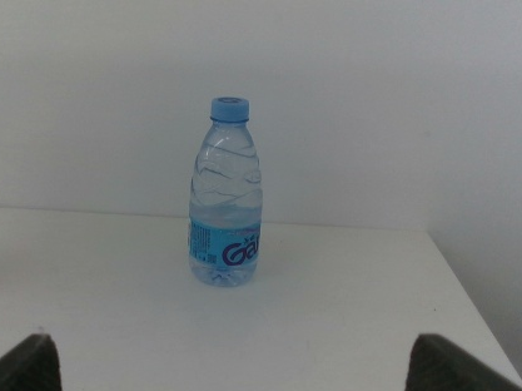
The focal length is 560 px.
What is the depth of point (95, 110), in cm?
60.7
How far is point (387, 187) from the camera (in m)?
0.625
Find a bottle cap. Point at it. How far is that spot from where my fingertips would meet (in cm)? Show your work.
Where the fingertips would meet: at (230, 381), depth ≈ 11.9 cm
Bottle cap: at (230, 107), depth ≈ 46.7 cm
Ahead = object depth - fingertip depth = 46.7 - 11.9 = 34.8 cm
Right of the fingertips ≈ 2.2 cm
Down from the fingertips ≈ -13.2 cm
Distance = sqrt(ahead^2 + right^2 + down^2) = sqrt(34.8^2 + 2.2^2 + (-13.2)^2) = 37.3 cm
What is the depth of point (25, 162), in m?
0.637
